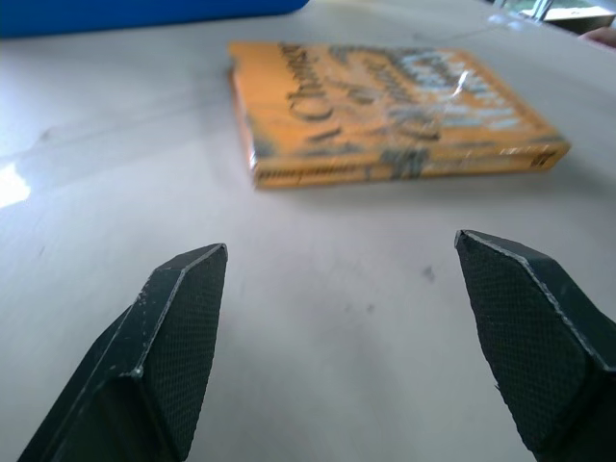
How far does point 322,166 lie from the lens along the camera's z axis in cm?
20.7

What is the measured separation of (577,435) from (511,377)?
15 millimetres

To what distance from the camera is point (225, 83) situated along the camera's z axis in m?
0.29

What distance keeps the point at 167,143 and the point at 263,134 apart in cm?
6.0

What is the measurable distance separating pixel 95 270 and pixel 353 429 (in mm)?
118

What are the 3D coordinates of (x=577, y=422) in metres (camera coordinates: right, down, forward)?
(0.043, 0.031, 0.060)

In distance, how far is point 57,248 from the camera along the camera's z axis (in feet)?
0.53

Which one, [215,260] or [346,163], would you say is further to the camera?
[346,163]

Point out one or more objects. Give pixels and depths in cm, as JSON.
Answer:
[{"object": "yellow book", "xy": [384, 95], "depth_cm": 26.4}]

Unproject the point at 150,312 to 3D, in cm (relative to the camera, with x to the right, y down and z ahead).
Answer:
(-2.7, 1.4, 6.5)

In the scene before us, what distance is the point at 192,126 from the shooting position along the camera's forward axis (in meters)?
0.24

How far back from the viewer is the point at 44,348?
0.426 feet

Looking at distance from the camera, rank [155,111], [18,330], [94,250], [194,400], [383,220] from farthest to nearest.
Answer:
[155,111] > [383,220] > [94,250] > [18,330] > [194,400]

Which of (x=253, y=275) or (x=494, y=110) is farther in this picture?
(x=494, y=110)

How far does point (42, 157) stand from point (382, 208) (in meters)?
0.19

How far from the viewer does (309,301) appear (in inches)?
6.23

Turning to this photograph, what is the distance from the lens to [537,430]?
67 mm

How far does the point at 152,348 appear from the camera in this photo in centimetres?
6.0
